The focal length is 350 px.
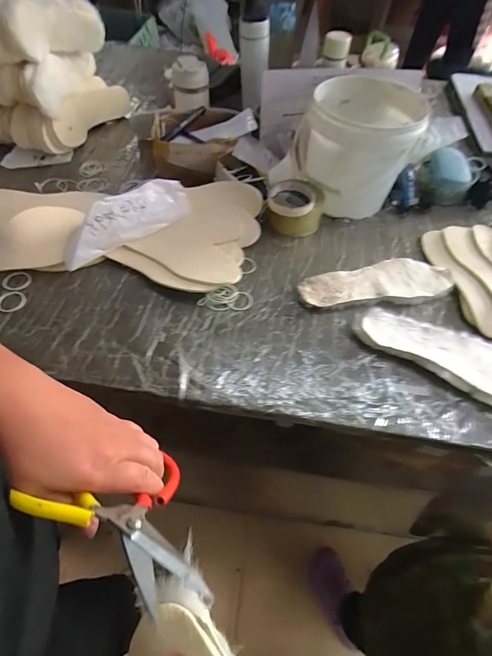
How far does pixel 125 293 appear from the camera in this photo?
61.1 cm

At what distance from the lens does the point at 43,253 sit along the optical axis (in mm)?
599

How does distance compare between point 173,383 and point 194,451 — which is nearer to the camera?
point 173,383

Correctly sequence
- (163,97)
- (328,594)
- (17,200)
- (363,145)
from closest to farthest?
(363,145), (17,200), (328,594), (163,97)

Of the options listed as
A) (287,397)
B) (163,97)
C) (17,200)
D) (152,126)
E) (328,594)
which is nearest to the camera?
(287,397)

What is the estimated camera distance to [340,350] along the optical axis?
559mm

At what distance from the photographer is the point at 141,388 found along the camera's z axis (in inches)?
19.68

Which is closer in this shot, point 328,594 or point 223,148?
point 223,148

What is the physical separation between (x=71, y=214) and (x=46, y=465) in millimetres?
513

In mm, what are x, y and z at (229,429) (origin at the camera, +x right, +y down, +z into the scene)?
(-50, 310, 1059)

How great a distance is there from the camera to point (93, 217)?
583mm

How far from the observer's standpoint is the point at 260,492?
107.8 cm

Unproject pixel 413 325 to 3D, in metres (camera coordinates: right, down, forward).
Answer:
(0.269, -0.004, 0.561)

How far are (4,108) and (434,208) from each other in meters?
0.974

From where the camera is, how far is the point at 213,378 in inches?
20.23

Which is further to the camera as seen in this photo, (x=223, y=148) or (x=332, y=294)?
(x=223, y=148)

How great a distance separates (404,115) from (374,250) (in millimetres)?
287

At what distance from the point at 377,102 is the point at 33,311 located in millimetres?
757

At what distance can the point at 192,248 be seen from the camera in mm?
657

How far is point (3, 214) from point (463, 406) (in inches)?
34.57

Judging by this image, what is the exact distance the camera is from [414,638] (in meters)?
0.476

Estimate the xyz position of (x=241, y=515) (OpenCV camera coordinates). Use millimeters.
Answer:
(-14, 590, 1099)

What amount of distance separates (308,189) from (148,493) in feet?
1.984
